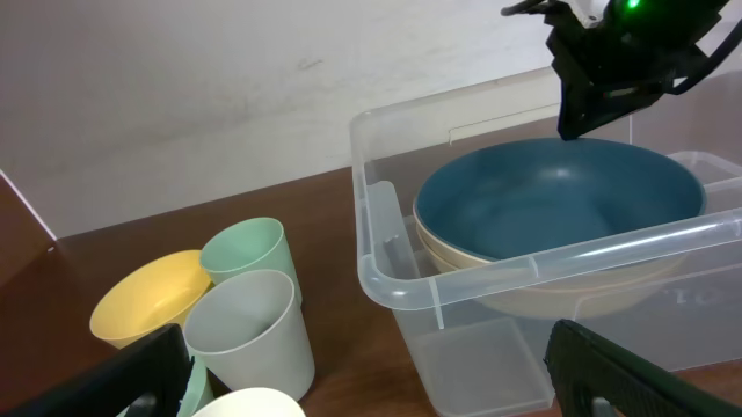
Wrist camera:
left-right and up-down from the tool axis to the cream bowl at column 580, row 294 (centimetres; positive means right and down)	10.3, 4.7
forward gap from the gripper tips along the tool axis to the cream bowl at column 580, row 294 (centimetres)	7.7
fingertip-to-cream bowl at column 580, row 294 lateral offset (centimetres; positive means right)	10.3
